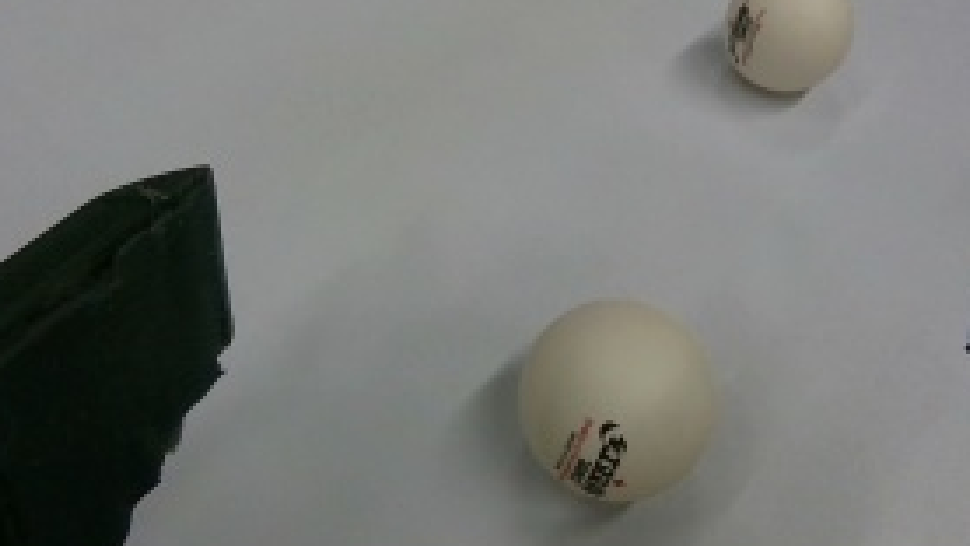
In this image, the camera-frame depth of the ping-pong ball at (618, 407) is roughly 0.138m.
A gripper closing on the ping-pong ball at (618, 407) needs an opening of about 0.038m.
